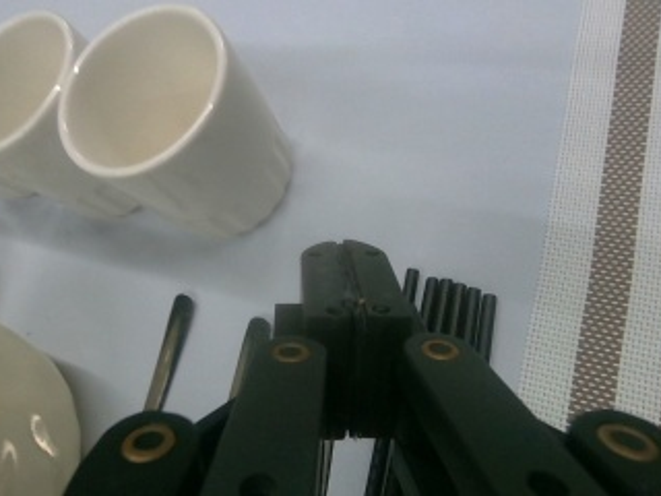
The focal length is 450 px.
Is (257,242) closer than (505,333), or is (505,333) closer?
(505,333)

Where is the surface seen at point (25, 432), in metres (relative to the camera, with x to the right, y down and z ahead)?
(-0.095, 0.058, 0.133)

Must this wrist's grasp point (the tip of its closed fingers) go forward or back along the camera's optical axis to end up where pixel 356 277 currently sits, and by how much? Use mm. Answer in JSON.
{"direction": "back", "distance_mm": 20}

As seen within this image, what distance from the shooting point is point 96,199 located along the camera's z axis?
0.187m

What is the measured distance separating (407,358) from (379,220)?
4.26 inches

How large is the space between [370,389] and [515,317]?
8.8cm

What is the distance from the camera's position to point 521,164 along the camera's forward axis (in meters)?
0.168

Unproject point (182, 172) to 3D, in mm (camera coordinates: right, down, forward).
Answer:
(-45, -23, 134)

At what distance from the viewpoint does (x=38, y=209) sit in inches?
8.97

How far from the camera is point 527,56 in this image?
18.0cm

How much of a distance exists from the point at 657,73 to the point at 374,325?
156mm

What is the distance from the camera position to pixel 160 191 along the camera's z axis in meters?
0.140

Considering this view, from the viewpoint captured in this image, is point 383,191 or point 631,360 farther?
point 383,191

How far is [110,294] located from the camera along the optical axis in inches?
7.81

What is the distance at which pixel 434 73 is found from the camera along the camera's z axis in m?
0.189

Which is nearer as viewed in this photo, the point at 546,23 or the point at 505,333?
the point at 505,333

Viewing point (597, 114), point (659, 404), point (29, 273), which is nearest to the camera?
point (659, 404)

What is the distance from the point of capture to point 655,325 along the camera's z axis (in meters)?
0.141

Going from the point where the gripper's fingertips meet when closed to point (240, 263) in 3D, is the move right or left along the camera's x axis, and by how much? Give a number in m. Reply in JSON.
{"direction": "left", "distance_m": 0.038}

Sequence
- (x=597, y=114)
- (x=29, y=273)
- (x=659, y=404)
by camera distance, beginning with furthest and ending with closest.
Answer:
(x=29, y=273) → (x=597, y=114) → (x=659, y=404)

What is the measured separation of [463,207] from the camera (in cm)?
16.8

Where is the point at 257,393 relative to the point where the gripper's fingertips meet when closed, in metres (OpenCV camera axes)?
(-0.011, 0.013, -0.052)

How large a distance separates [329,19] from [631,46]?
12.3 centimetres

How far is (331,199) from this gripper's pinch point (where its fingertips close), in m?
0.075

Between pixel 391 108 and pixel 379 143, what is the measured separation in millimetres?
17

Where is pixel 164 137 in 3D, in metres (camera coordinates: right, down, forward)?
(-0.068, -0.045, 0.180)

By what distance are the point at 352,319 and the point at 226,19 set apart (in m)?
0.209
